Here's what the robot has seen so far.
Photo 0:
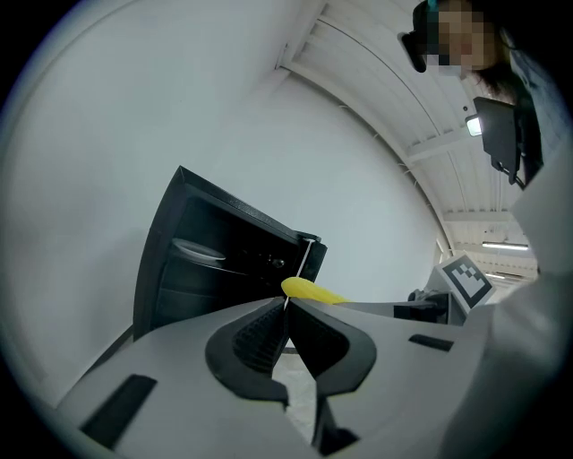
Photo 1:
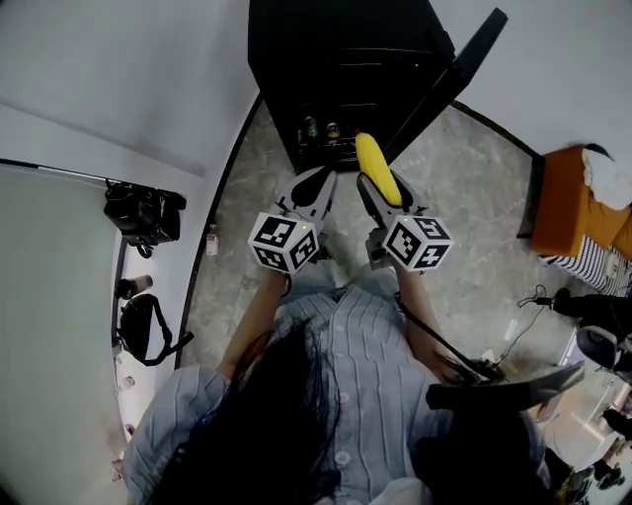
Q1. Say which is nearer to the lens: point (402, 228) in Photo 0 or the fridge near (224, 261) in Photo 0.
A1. the fridge near (224, 261) in Photo 0

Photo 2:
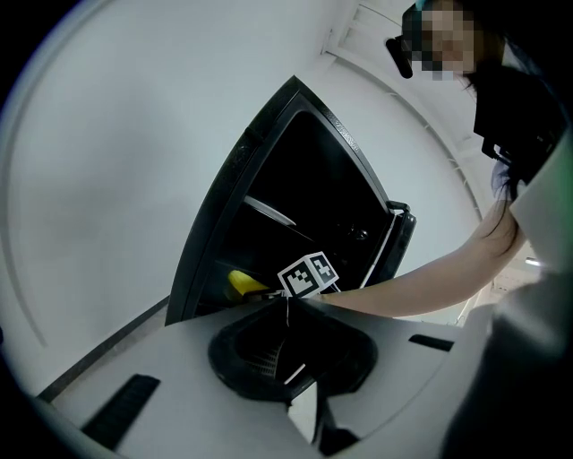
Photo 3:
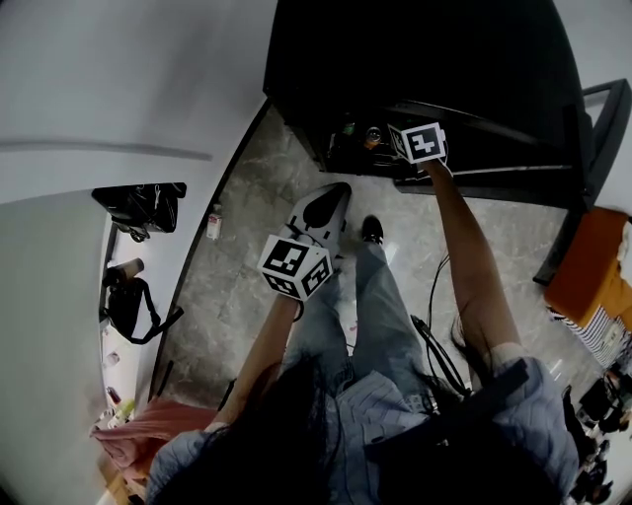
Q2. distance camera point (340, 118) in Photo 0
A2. around 1201 mm

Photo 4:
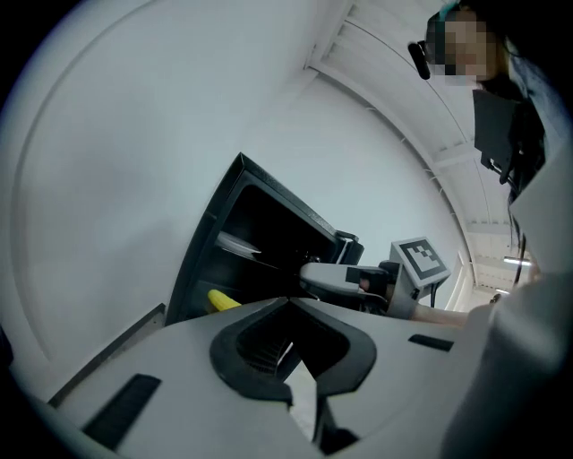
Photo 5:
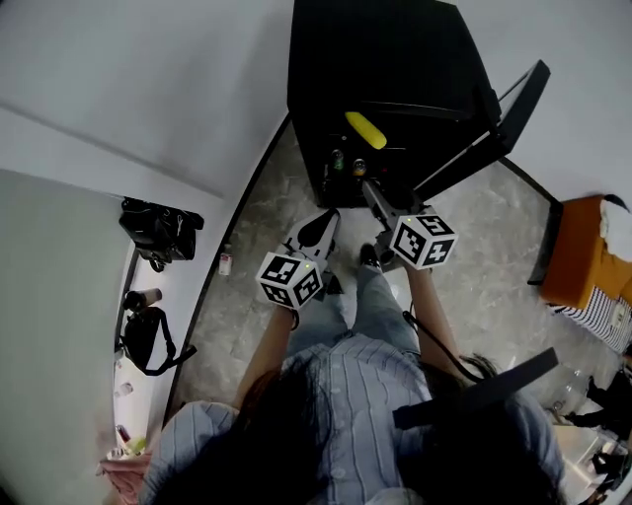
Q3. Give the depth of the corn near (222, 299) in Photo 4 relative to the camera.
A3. around 372 mm

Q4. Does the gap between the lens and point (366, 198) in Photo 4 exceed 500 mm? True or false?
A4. true

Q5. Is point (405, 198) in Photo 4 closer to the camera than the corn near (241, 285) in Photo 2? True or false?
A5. false

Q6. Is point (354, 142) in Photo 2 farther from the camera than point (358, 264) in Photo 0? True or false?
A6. false

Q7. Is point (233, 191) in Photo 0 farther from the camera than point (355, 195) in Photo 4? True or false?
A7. false

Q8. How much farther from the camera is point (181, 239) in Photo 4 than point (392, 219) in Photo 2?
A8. 234 mm

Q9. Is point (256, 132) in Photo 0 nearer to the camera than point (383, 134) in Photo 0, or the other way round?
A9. point (256, 132) in Photo 0

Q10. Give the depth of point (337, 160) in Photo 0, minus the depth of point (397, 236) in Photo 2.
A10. 899 mm

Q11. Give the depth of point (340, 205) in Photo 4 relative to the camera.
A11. around 1050 mm

